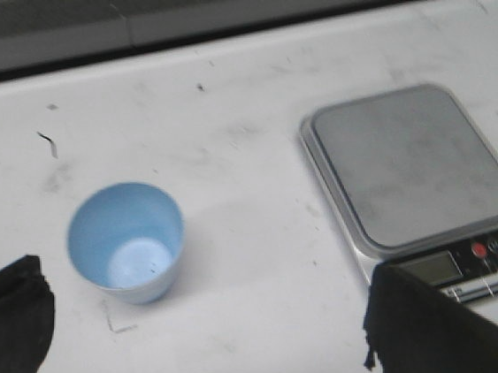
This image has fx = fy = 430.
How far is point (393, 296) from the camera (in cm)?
9.0
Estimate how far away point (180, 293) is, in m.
0.34
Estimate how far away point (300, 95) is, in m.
0.44
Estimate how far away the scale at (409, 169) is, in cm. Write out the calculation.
Physical size ~ 18.7 cm
Edges: (372, 94), (471, 299)
Size in pixels = sqrt((471 - 372)**2 + (299 - 94)**2) = 228 px
Distance = focal length * physical size / size in pixels = 430 * 18.7 / 228 = 35.3 cm
